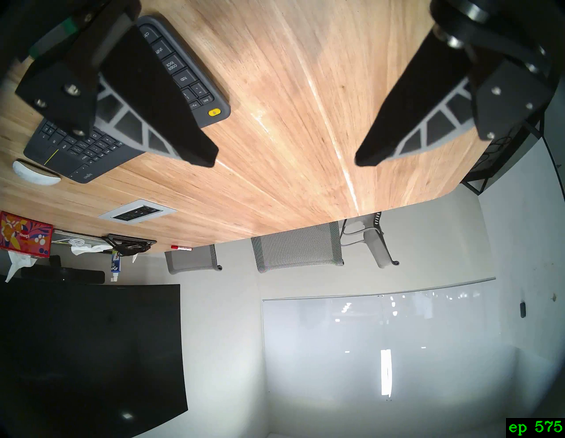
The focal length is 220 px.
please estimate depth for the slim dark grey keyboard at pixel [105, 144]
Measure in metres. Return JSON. {"answer_m": 0.261}
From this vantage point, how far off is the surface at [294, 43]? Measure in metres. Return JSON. {"answer_m": 0.186}
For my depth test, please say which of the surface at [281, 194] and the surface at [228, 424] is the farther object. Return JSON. {"answer": "surface at [228, 424]"}
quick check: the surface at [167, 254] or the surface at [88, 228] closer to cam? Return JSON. {"answer": "surface at [88, 228]"}
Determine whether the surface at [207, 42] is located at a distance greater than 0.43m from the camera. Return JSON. {"answer": false}
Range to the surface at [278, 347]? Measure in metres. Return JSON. {"answer_m": 2.625}
